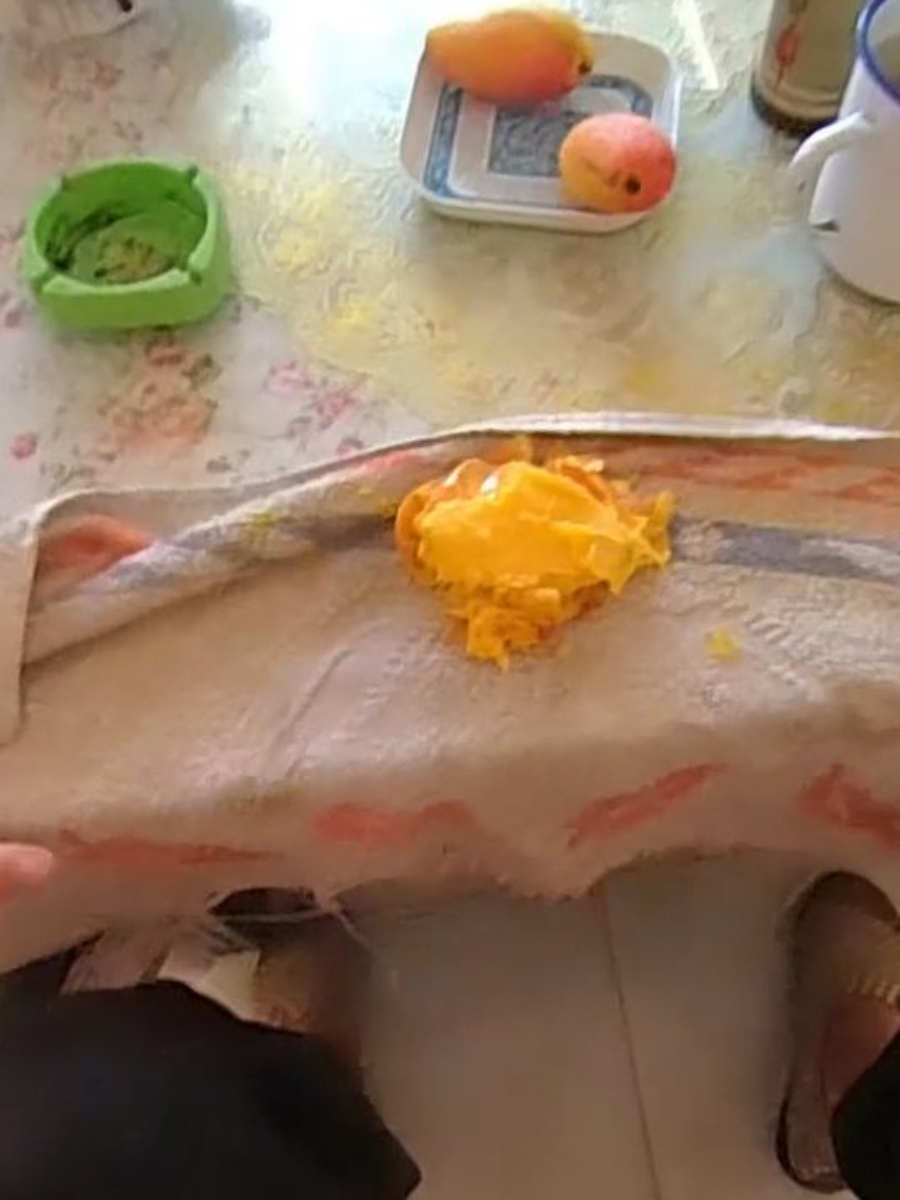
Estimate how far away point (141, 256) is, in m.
0.50
